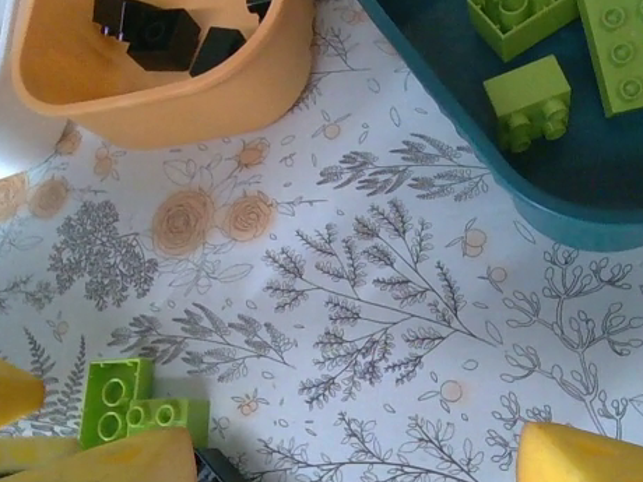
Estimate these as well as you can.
- To tow the small green brick at 632,49 closer to the centre of the photo, which side of it should the rope be tied to, right or left?
= left
- Counting everything to the gripper's left as seen by the camera, is the small green brick at 632,49 one of the things counted?
= no
